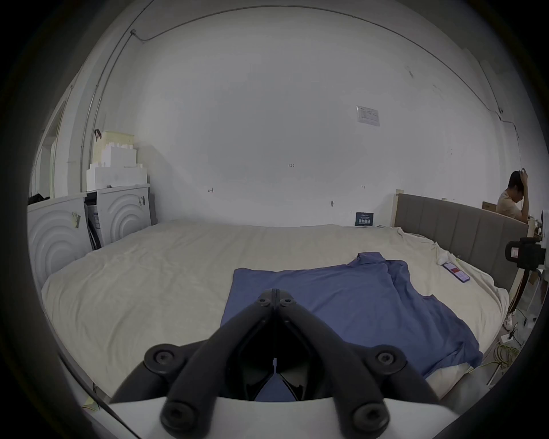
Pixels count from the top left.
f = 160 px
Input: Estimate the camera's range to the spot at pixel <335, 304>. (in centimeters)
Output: Around 39.0 cm
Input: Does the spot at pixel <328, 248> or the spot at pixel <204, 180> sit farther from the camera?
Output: The spot at pixel <204, 180>
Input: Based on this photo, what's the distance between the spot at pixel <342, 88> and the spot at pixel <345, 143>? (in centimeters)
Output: Around 52.6 cm
